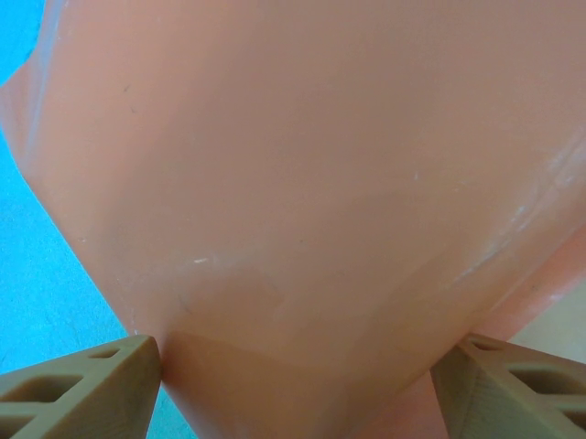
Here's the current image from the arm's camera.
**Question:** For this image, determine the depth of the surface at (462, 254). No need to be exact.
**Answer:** approximately 7 cm

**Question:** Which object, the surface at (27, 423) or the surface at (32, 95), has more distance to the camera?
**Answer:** the surface at (32, 95)

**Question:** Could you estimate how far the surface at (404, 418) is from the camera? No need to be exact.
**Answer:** approximately 13 cm

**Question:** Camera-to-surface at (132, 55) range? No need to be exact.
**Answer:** approximately 11 cm

